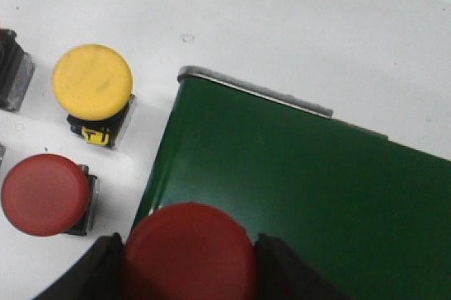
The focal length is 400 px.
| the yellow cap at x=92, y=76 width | 4 centimetres. |
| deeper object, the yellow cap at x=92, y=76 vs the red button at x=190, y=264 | The yellow cap. |
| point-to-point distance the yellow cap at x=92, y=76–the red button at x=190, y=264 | 12 centimetres. |
